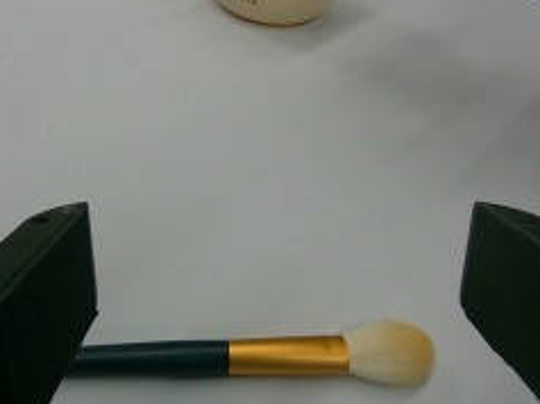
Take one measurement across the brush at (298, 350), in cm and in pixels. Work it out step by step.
Physical size ≈ 12.3 cm
Edge pixels: (110, 345), (432, 354)
Apparent size = √((432 − 110)² + (354 − 345)²) = 322 px
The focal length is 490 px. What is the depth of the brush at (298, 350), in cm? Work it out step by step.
Depth = focal length × physical size ÷ apparent size = 490 × 12.3 ÷ 322 = 18.7 cm
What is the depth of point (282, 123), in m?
0.30
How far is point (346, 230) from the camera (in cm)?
24.7
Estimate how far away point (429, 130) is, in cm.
31.5
